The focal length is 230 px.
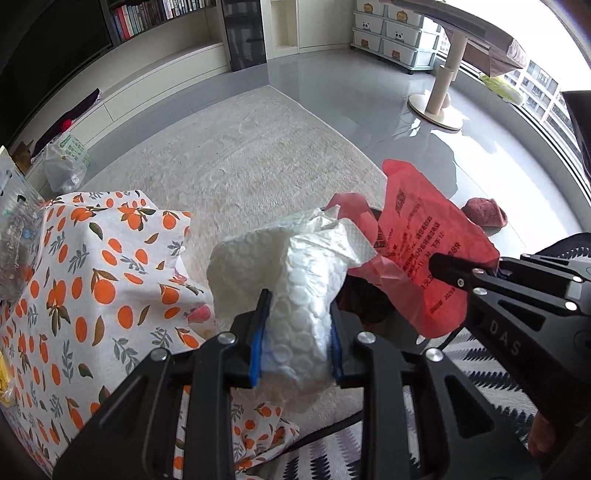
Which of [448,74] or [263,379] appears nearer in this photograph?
[263,379]

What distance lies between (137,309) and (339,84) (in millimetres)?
1328

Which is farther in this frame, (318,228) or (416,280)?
(416,280)

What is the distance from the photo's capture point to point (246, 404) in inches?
12.26

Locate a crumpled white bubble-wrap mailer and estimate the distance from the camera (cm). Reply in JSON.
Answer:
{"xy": [296, 281], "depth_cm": 8.8}

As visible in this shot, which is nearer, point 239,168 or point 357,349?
point 357,349

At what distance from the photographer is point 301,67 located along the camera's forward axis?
1.176m

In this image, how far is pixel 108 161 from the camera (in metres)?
0.841

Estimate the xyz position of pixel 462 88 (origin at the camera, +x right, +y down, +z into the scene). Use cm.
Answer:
(132.5, -121.6, 113.1)

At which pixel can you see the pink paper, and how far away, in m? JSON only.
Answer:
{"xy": [425, 259], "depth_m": 0.143}

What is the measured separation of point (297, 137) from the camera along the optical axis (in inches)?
30.41

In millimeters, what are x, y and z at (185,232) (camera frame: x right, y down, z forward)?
(-154, -11, 289)

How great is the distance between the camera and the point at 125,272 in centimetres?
16.3

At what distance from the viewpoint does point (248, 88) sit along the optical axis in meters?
1.036

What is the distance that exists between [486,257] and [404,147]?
2.718 feet

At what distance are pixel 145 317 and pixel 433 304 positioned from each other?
0.248 m

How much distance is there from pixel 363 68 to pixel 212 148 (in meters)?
1.235

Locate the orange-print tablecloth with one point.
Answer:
(92, 281)

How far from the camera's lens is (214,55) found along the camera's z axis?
106.7 cm

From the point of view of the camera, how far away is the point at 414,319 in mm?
140
